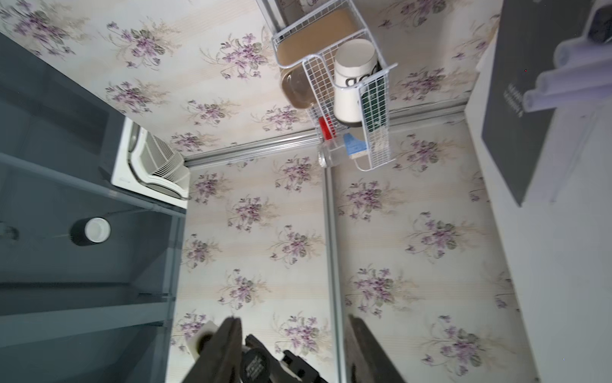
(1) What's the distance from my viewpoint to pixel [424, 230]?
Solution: It's about 27.4 in away.
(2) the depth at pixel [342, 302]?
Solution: Looks like 27.6 in.
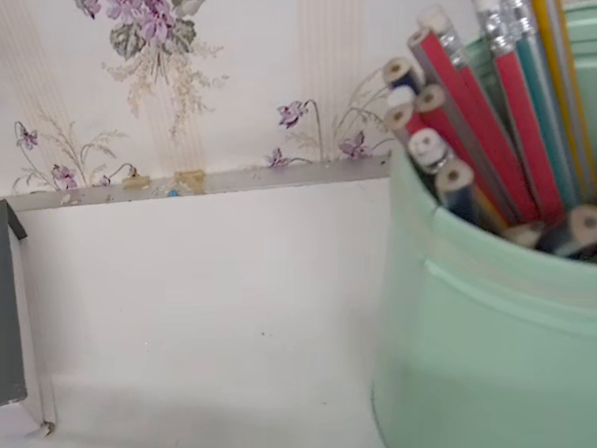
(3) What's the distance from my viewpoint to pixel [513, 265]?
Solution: It's about 5.9 in away.
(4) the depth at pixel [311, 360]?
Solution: Looks like 12.0 in.
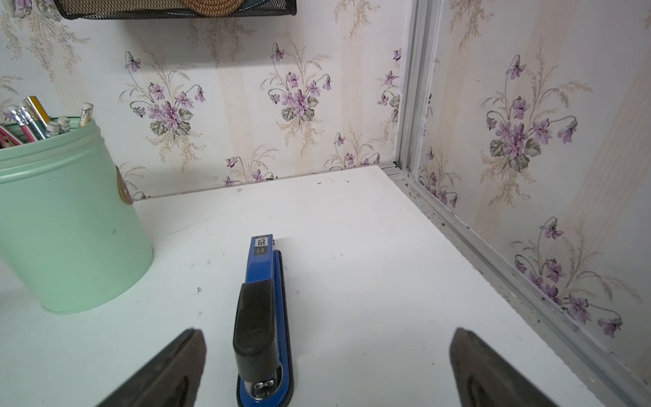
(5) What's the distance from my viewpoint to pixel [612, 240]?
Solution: It's about 10.1 in away.
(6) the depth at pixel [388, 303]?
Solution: Looks like 10.2 in.
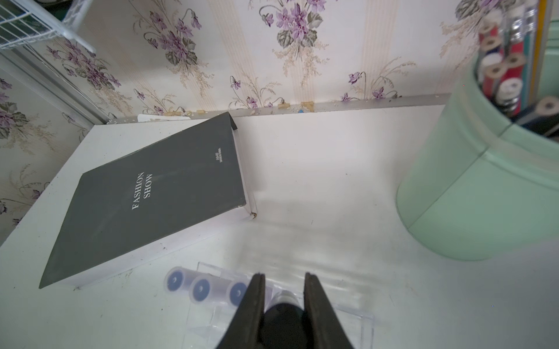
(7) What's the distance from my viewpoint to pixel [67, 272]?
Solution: It's about 9.4 in away.
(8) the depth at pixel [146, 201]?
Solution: Looks like 10.5 in.
